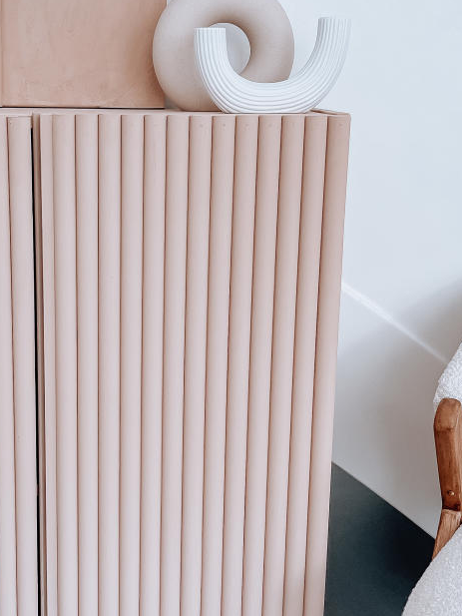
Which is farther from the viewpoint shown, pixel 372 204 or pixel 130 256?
pixel 372 204

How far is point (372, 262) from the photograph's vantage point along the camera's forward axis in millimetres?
1473

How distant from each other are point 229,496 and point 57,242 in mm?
415

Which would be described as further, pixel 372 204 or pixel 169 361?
pixel 372 204

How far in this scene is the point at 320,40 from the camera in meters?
1.18

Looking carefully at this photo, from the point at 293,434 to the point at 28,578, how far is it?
42cm

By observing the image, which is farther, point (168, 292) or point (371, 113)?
point (371, 113)

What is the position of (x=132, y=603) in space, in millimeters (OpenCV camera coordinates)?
(-138, 411, 1248)

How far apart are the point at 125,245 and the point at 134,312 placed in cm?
9

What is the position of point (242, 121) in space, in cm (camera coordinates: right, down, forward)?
(1, -23, 112)

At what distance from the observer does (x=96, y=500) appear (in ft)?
3.97

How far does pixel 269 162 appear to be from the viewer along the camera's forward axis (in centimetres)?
112

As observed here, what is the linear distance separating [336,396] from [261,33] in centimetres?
60

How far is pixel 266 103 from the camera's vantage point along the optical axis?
1.14 metres

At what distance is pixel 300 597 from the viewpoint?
127cm

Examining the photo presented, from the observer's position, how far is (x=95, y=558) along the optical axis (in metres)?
1.23

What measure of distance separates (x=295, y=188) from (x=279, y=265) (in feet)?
0.33

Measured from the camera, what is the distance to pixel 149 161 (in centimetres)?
110

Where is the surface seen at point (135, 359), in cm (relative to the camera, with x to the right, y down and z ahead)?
(-13, 7, 117)

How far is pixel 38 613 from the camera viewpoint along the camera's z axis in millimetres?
1264

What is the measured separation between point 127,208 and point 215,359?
231mm
